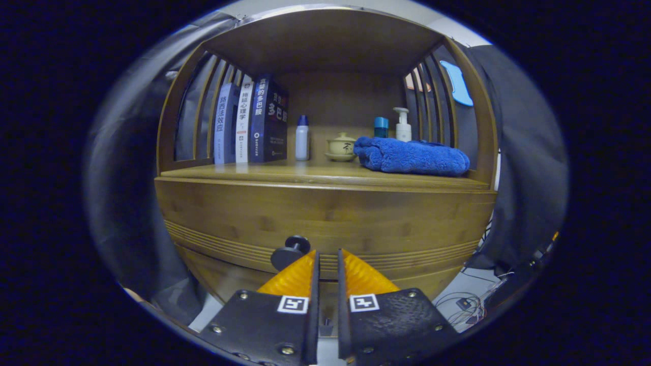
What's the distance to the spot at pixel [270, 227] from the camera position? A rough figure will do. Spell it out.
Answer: Seventeen centimetres.
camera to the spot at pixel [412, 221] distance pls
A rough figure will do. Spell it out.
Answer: Sixteen centimetres.
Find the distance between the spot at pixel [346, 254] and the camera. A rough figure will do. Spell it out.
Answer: Fourteen centimetres.
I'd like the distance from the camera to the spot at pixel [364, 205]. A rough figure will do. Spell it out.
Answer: Sixteen centimetres.
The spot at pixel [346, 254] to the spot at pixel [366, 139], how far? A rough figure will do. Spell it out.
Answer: Twenty-five centimetres.
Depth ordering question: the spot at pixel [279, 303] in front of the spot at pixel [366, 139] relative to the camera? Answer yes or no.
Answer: Yes.
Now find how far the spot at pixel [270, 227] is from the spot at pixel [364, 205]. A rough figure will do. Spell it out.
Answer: Ten centimetres.
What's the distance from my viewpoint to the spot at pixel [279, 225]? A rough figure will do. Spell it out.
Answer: Seventeen centimetres.
